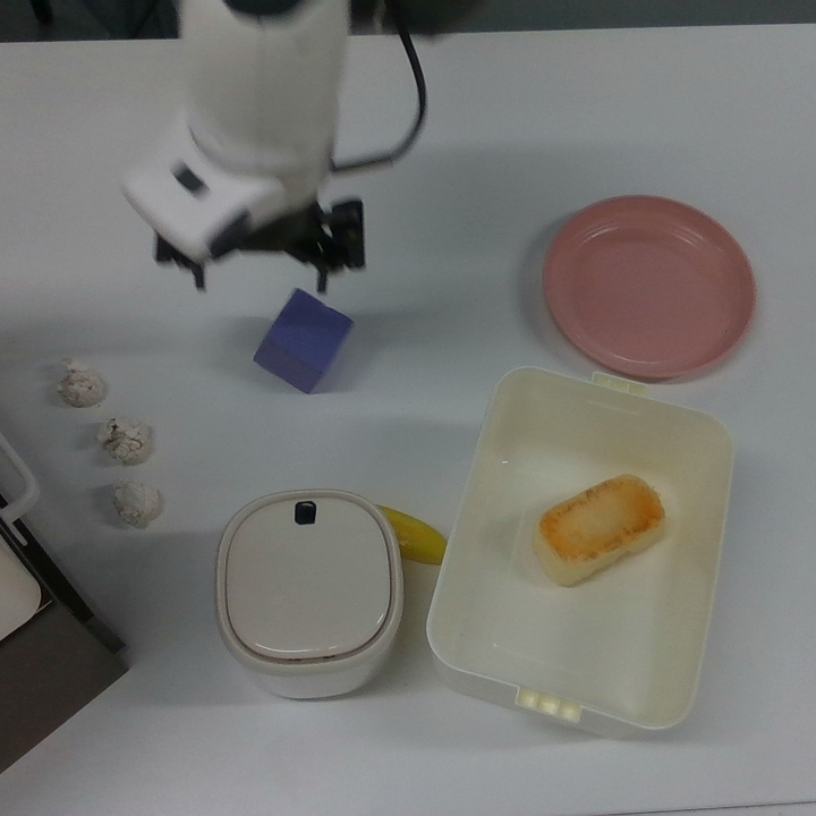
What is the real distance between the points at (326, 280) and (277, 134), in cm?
24.2
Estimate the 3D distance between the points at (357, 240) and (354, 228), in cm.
1.5
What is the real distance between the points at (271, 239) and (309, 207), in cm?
3.3
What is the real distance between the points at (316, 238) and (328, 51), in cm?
24.2
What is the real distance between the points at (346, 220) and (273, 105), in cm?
19.0
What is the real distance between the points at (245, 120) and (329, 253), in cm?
22.7
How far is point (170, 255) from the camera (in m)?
0.731
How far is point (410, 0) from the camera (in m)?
0.559
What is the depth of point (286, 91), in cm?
51.1
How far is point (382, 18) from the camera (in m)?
0.580
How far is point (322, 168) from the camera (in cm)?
61.1
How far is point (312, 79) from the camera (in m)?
0.514
